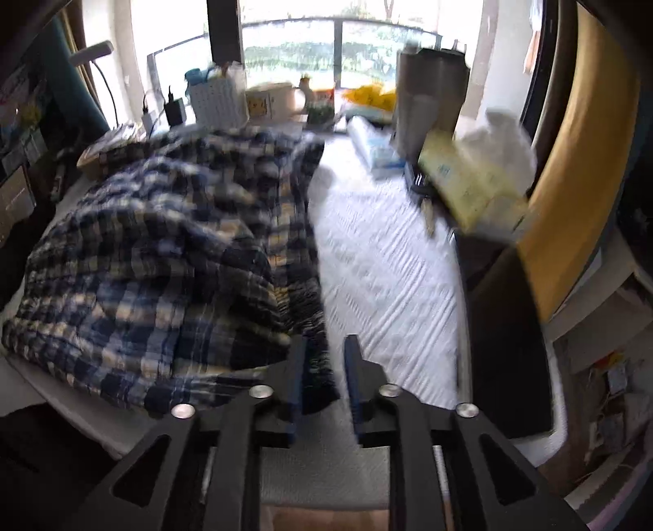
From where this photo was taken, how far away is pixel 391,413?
Roughly 72mm
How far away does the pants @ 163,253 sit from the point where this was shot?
Roughly 163mm
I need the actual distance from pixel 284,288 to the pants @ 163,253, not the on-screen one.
Roughly 100mm
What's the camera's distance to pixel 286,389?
Roughly 79mm
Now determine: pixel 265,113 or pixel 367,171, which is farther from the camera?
Pixel 265,113
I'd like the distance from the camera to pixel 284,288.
Roughly 159mm
